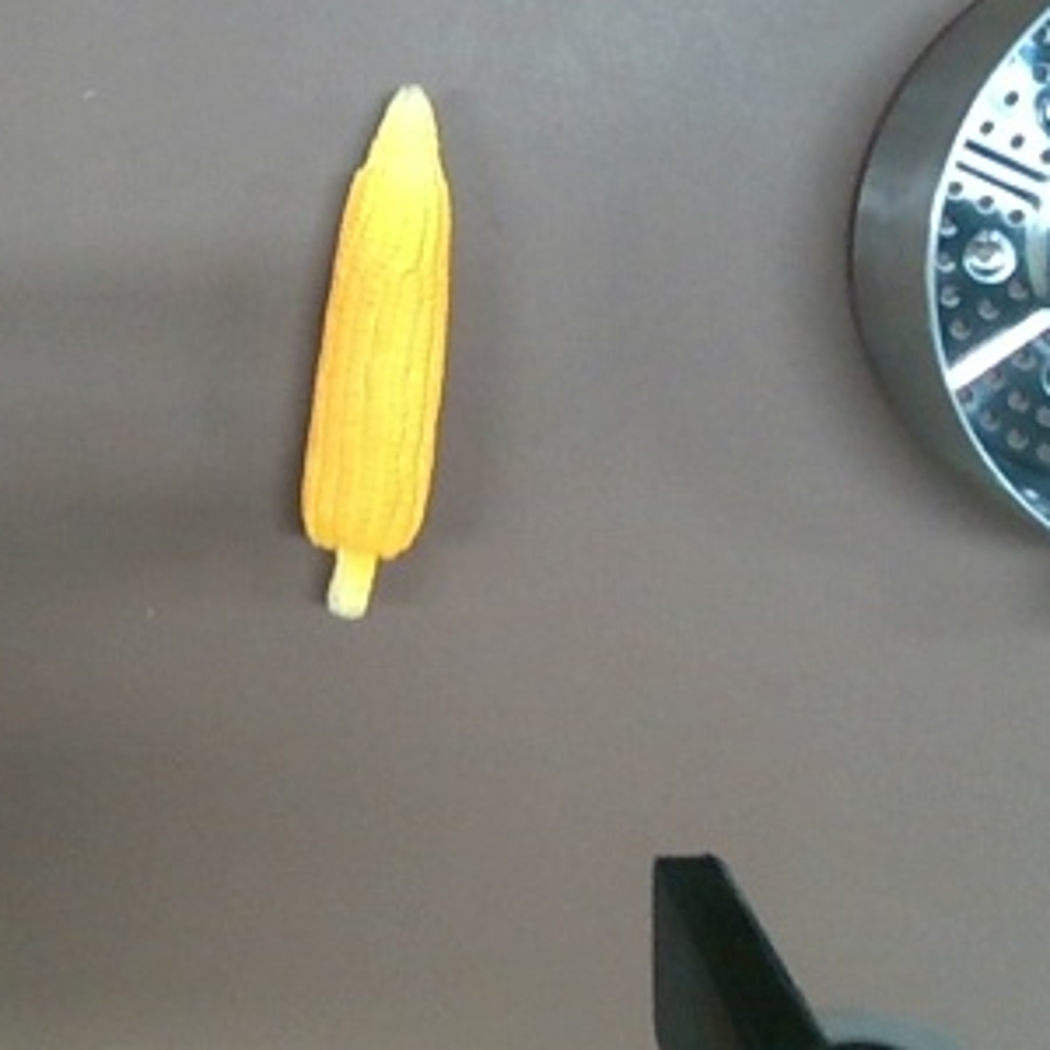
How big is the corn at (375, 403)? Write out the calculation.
Actual size ≈ 21.1 cm
Edges: (351, 618), (412, 86)
Size in the image = √((412 - 351)² + (618 - 86)²) = 535 px
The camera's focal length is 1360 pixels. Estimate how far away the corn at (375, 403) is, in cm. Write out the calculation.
Depth = focal length · actual size / size in the image = 1360 · 21.1 / 535 = 53.6 cm
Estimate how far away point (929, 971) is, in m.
0.592
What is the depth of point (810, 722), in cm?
57.2
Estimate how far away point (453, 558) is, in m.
0.563
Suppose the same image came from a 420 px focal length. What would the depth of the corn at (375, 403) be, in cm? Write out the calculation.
Depth = focal length · actual size / size in the image = 420 · 21.1 / 535 = 16.6 cm
